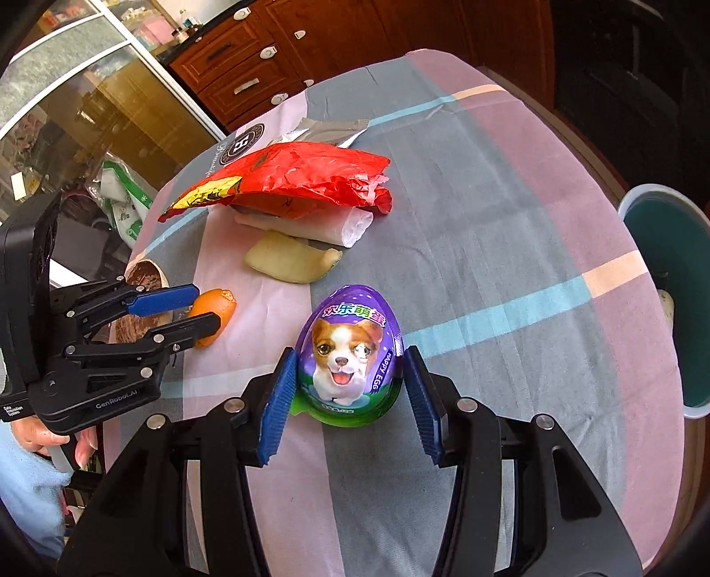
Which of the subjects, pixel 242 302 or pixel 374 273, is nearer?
pixel 374 273

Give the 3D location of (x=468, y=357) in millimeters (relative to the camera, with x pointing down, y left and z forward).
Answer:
(34, -57, 120)

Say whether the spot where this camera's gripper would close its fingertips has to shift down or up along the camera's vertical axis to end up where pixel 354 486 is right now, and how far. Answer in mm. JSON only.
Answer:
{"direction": "down", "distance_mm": 65}

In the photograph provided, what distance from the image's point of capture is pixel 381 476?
11.0 cm

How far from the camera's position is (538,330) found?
110mm

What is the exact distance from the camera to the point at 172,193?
38.0cm

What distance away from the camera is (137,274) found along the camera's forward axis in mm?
228

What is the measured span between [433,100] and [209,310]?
0.272 metres

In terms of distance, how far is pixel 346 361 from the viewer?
10.5 centimetres

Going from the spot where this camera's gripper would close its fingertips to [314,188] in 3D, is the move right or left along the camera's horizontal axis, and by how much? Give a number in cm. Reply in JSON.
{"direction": "left", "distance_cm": 1.9}

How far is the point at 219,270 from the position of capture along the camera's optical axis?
8.75 inches

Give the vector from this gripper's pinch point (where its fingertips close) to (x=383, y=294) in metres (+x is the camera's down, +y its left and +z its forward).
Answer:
(-0.032, -0.017, 0.023)

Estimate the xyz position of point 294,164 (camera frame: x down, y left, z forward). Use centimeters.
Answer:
(-6.6, 3.1, 13.6)

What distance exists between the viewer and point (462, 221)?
151mm

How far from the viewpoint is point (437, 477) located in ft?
0.330

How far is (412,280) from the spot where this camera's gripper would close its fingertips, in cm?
5.5

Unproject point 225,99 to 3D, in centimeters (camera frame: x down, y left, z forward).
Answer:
(-81.2, 54.9, 88.9)

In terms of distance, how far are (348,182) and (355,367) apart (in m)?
0.085

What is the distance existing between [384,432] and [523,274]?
10.8 cm

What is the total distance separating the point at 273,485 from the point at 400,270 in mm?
150

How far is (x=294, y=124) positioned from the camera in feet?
0.950

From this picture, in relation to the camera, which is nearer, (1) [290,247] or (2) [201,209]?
(1) [290,247]

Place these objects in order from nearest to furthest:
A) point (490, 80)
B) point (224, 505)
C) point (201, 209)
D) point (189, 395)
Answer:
point (224, 505)
point (189, 395)
point (490, 80)
point (201, 209)

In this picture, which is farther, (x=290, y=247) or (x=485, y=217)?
(x=290, y=247)

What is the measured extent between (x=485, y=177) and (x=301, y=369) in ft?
0.526

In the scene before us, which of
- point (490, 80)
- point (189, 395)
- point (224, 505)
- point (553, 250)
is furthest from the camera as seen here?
point (490, 80)

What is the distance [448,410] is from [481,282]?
79 millimetres
